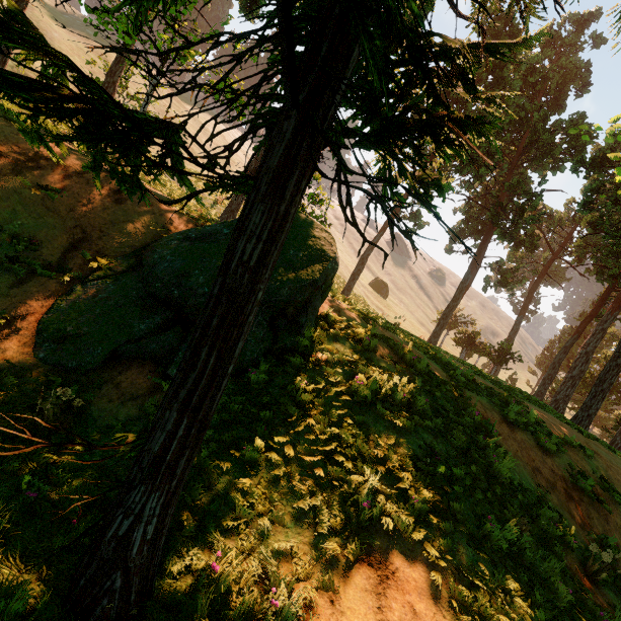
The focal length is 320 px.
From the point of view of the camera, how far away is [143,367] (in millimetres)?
5891

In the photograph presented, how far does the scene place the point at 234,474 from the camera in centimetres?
464

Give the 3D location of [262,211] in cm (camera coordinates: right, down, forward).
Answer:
(-37, -76, 251)

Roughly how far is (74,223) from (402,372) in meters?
8.40

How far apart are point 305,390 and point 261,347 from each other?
4.05 ft

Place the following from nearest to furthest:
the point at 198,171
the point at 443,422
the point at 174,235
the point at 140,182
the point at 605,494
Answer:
the point at 140,182 → the point at 443,422 → the point at 174,235 → the point at 605,494 → the point at 198,171

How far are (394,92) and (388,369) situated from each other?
18.5 feet

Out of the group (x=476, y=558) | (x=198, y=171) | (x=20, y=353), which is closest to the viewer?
(x=476, y=558)

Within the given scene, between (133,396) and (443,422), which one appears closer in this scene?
(133,396)

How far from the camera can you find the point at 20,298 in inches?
233

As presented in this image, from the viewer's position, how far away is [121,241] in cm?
753

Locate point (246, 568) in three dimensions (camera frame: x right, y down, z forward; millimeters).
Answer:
(-709, 2871, 3540)

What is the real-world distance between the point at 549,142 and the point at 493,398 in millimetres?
23239

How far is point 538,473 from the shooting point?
8947mm

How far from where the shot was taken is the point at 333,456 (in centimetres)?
527

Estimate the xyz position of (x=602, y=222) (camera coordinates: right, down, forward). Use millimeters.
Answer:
(18035, -5424, 20297)

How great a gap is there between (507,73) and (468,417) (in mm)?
25854

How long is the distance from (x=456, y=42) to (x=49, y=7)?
76.1 m

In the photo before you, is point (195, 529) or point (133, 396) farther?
point (133, 396)

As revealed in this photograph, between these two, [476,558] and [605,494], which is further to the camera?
[605,494]

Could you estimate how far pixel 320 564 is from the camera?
3.84m

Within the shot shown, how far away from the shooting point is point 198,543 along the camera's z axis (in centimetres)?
367

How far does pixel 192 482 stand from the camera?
422 centimetres
